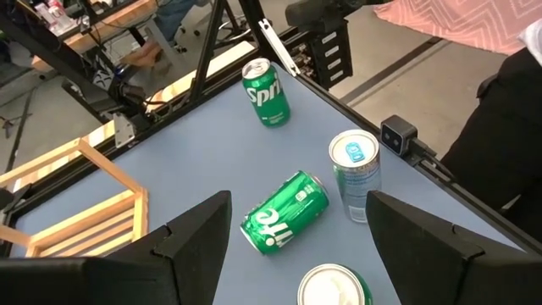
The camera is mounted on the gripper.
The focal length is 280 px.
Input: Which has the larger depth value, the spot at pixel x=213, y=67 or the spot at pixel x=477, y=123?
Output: The spot at pixel x=213, y=67.
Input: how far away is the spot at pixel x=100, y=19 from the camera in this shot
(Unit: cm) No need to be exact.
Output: 139 cm.
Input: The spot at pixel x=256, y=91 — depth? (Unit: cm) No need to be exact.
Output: 49 cm.
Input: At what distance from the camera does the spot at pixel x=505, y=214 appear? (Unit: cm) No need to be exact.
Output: 56 cm.
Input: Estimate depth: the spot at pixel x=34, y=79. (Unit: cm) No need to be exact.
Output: 343 cm.
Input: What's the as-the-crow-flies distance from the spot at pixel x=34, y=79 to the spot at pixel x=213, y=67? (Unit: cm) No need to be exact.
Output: 399 cm.
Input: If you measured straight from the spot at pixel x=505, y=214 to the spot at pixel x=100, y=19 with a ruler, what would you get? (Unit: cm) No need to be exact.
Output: 180 cm.
